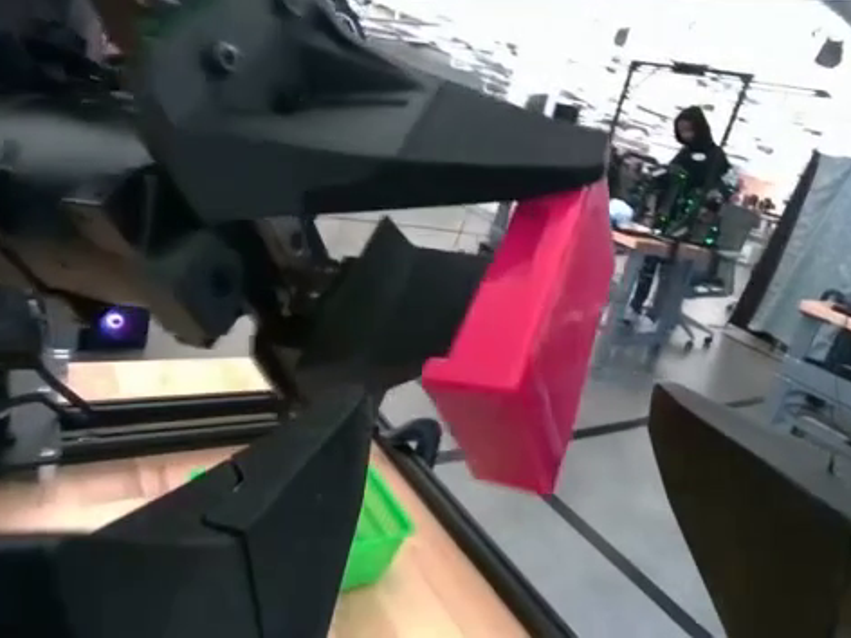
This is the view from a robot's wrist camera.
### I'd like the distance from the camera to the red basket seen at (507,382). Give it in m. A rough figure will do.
Somewhere near 0.08 meters.

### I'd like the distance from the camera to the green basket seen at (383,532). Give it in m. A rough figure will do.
Somewhere near 0.48 meters.

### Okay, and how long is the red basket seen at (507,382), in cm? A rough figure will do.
About 5 centimeters.

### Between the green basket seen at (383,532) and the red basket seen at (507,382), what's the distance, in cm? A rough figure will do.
Looks like 44 centimeters.

